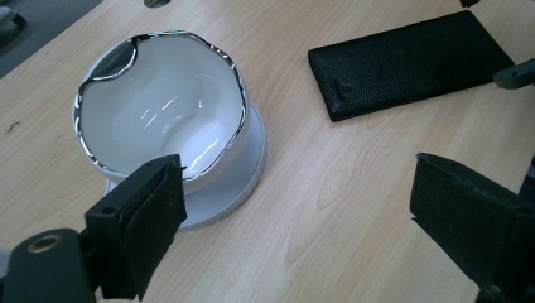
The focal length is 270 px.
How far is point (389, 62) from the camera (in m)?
0.294
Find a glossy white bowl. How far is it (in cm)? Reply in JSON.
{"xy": [162, 99], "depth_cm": 25.9}
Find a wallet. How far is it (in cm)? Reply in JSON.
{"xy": [428, 59], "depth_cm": 28.9}
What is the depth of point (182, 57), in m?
0.239
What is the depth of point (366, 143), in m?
0.271
